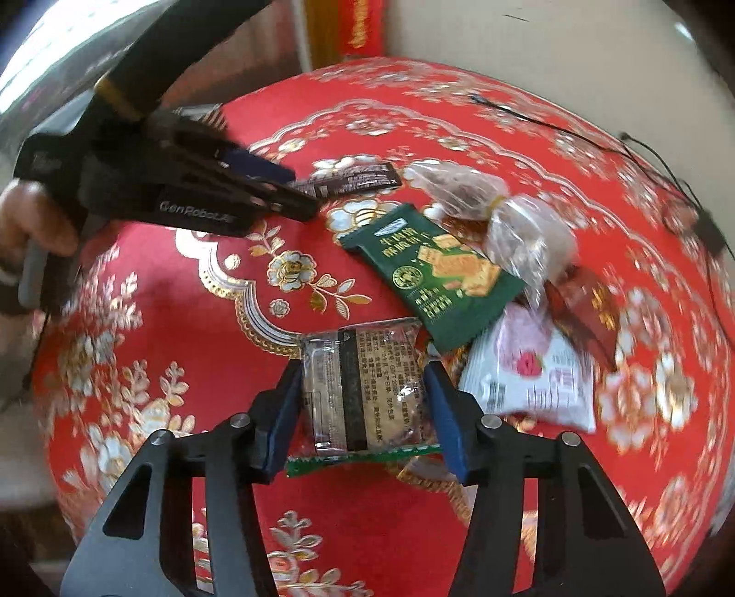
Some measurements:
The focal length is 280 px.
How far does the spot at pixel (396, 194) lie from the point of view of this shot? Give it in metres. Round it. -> 0.19m
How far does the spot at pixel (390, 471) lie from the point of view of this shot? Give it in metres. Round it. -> 0.11m
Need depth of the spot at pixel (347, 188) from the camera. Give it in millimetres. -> 194mm
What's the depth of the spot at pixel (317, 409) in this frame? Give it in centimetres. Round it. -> 10cm
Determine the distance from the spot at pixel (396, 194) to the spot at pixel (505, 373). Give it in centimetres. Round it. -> 14cm
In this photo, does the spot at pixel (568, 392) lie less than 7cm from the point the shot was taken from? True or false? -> False
